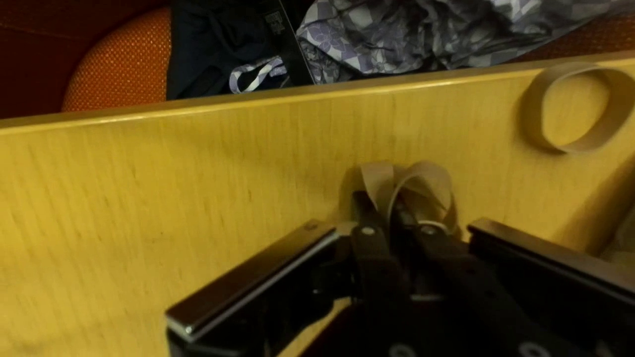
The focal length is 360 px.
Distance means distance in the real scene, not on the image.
What distance is there between the spot at [414, 126] and the spot at [361, 117]? Answer: 1.0 inches
Let me know the depth of the spot at [53, 216]. Answer: 6.3 inches
Work out how far the spot at [473, 133] is from the camera's viewpoint. Answer: 6.4 inches
Please give distance of the spot at [53, 216] from the spot at [40, 30]. Answer: 10.8 inches
